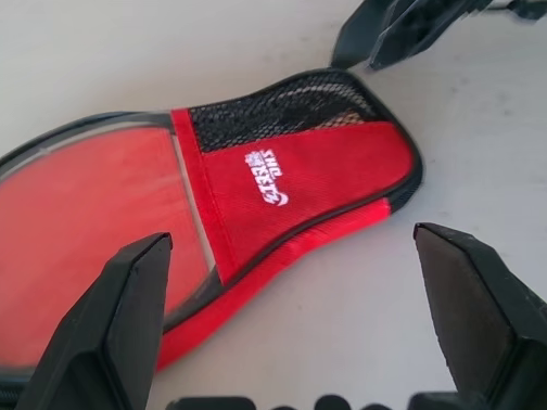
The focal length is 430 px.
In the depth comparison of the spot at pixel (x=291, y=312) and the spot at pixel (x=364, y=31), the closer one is the spot at pixel (x=291, y=312).
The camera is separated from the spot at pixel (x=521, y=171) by 26 centimetres.
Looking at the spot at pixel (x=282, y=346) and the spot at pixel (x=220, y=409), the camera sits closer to the spot at pixel (x=220, y=409).
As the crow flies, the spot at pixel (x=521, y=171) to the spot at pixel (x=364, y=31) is 14 centimetres.
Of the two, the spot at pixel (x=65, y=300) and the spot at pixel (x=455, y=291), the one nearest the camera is the spot at pixel (x=455, y=291).
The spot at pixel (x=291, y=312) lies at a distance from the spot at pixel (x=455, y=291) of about 12 centimetres.
